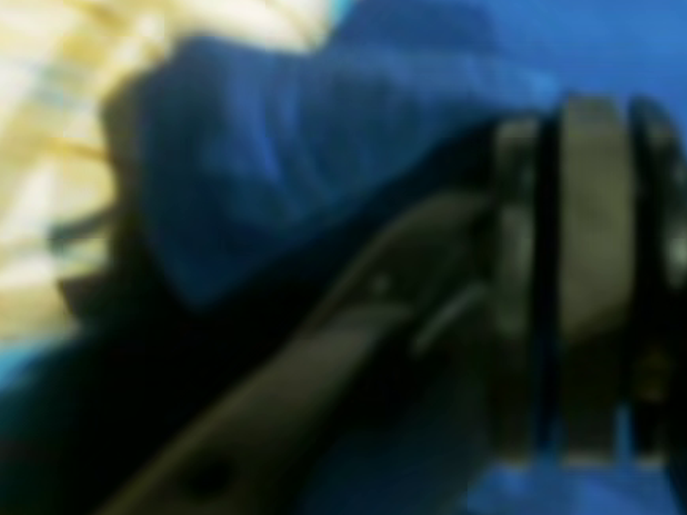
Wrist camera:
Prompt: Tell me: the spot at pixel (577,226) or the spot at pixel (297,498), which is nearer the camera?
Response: the spot at pixel (297,498)

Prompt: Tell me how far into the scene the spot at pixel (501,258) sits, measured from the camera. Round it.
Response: 9 cm

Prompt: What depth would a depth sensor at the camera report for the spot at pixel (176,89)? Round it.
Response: 17 cm

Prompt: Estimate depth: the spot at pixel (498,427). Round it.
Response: 10 cm

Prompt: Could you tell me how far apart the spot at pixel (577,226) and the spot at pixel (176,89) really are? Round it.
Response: 10 cm

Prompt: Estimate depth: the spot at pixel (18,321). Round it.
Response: 17 cm

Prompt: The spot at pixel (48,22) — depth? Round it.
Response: 17 cm

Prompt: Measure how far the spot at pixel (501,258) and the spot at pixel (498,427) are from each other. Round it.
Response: 2 cm

